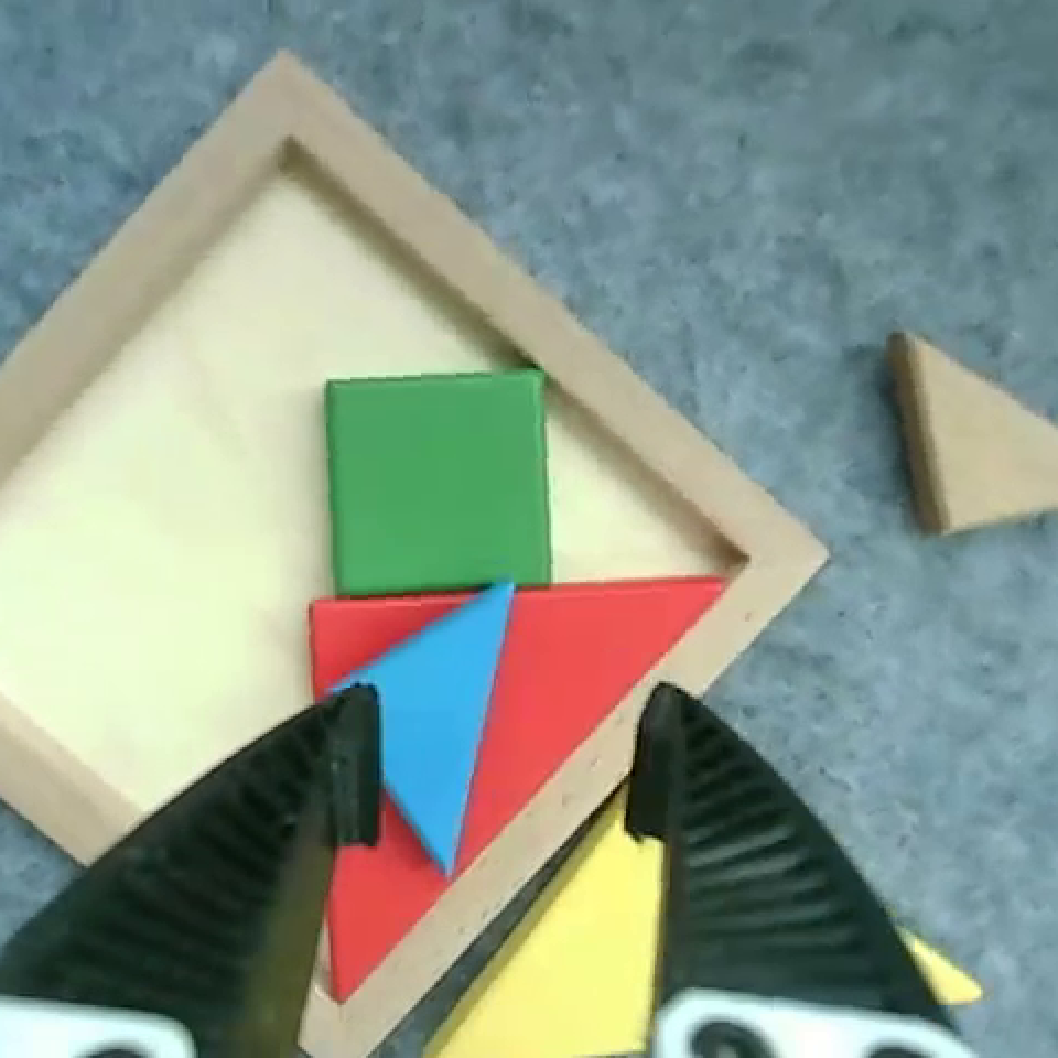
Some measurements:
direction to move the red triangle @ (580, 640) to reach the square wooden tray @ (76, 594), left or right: left
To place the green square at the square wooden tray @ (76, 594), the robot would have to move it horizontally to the left in the image.
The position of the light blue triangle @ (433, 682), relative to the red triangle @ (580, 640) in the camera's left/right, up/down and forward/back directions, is 0.9 in left, 0.2 in down and 0.1 in back.
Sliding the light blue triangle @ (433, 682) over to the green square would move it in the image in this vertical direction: up.
